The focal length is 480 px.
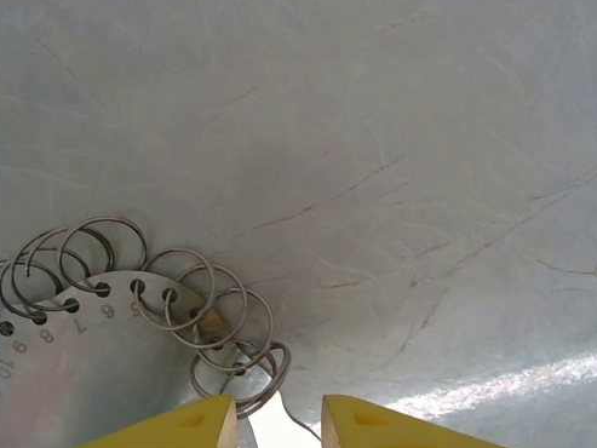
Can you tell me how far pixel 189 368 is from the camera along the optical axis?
0.436 feet

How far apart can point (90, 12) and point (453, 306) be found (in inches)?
5.00

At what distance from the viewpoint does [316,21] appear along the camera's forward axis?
0.127m

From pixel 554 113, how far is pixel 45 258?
0.475ft

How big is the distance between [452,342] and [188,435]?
3.42 inches

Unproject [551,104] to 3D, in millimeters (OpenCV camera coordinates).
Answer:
(67, -32, 130)

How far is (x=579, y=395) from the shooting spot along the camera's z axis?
0.448 feet

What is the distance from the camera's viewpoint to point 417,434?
73 mm

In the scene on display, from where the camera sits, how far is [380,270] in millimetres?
133

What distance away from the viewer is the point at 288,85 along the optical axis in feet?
0.420

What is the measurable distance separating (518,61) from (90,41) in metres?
0.114

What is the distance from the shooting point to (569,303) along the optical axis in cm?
13.4

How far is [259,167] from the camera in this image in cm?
13.0

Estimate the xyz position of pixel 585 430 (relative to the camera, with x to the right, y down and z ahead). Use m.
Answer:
(0.082, 0.059, 0.137)
